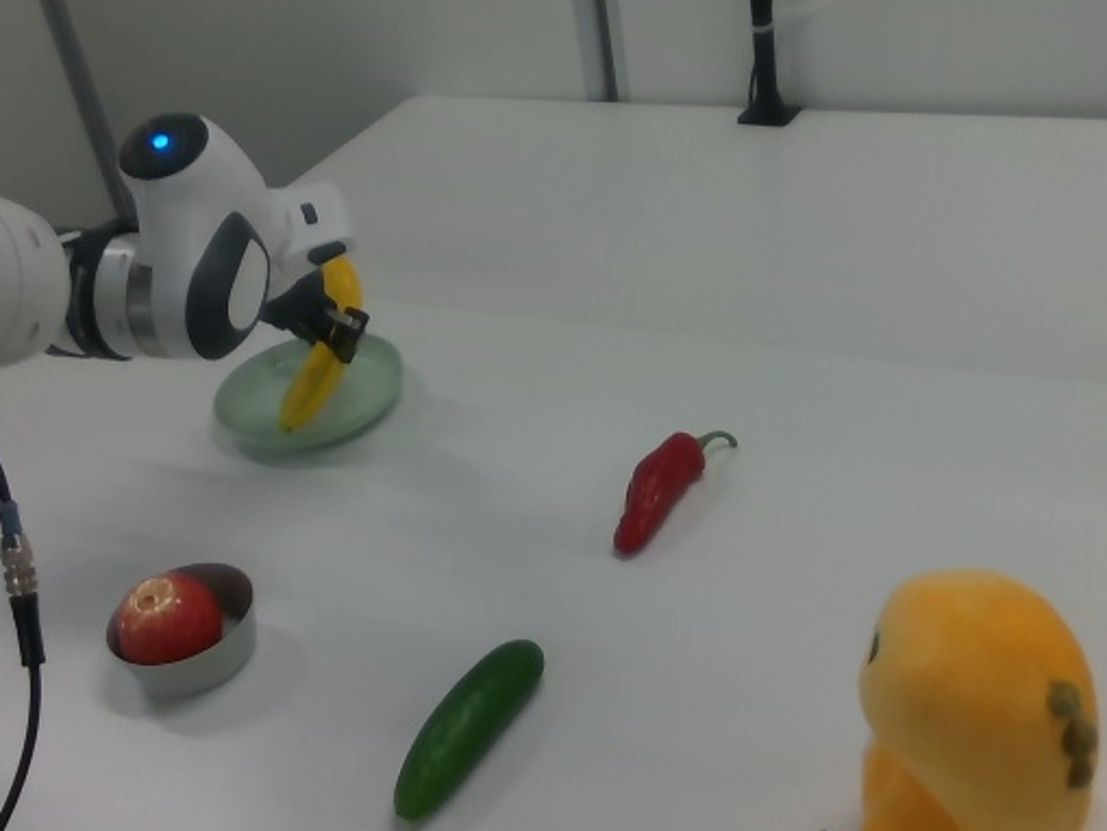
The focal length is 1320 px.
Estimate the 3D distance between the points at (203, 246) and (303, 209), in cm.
14.5
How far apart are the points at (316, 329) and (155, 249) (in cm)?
25.9
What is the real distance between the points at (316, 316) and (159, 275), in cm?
22.9
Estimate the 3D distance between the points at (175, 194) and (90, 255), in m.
0.085
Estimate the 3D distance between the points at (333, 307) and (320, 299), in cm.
2.3
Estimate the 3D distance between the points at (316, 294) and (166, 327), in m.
0.210
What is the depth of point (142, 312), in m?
0.972
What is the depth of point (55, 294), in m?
0.782
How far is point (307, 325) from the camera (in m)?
1.203
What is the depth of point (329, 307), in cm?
119.3
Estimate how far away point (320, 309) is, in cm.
118.2
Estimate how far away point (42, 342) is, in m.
0.790
